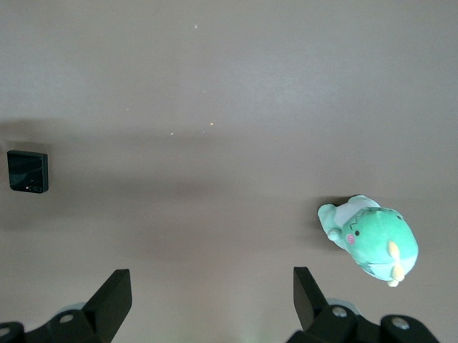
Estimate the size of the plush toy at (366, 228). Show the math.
Real size ≈ 15.2 cm
Edge pixels: (341, 205), (411, 269)
Size in the image = √((411 - 341)² + (269 - 205)²) = 95 px
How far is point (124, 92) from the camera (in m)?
0.533
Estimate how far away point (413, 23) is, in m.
0.490
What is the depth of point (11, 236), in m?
0.611
